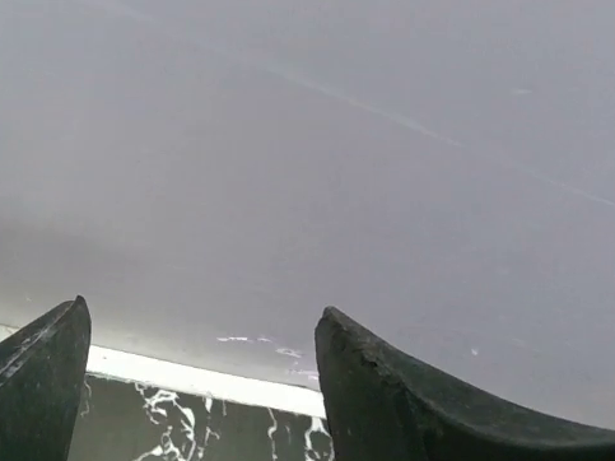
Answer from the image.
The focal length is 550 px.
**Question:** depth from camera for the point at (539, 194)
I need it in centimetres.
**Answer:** roughly 24.4 centimetres

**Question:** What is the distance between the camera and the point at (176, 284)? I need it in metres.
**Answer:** roughly 0.287 metres

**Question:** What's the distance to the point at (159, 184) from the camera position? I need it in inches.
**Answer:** roughly 8.8 inches

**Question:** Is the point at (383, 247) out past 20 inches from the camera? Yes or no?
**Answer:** no

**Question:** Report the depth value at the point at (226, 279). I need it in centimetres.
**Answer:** roughly 28.7 centimetres

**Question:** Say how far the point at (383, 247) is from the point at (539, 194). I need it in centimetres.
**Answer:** roughly 6.8 centimetres

